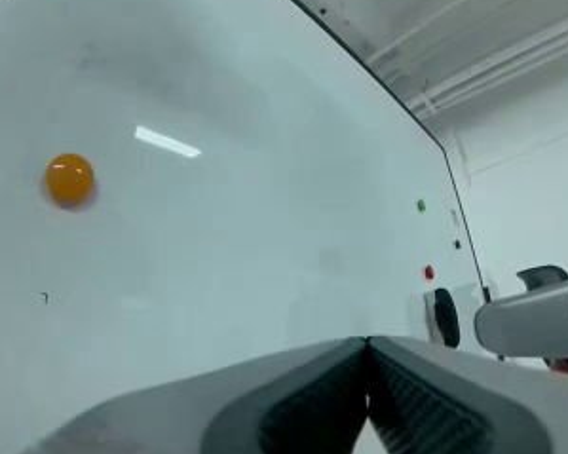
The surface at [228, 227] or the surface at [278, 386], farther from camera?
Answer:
The surface at [228, 227].
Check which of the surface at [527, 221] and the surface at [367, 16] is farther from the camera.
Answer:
The surface at [367, 16].
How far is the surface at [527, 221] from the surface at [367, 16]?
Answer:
Approximately 2477 mm.
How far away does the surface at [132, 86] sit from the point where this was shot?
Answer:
Approximately 215 mm.
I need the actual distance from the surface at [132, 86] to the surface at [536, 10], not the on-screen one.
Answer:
Approximately 3134 mm.
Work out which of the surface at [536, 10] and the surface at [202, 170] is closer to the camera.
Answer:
The surface at [202, 170].
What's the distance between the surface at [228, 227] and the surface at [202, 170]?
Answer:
Approximately 54 mm.
